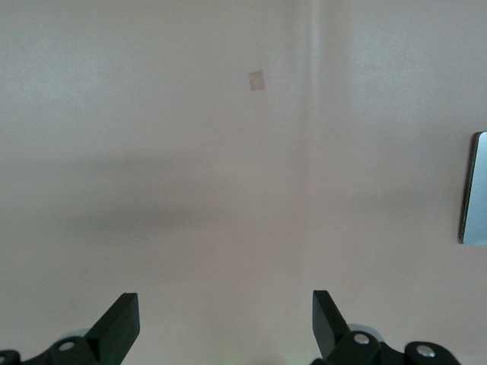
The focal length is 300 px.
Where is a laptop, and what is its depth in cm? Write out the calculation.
Location: (475, 190)
Endpoints: (472, 138), (472, 245)
Size in pixels = 245 - 138 = 107 px
Actual size ≈ 20.4 cm
Depth = focal length * actual size / size in pixels = 300 * 20.4 / 107 = 57.2 cm
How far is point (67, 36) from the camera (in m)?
0.462
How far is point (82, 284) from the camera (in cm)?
57.6
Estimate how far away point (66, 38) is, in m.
0.463
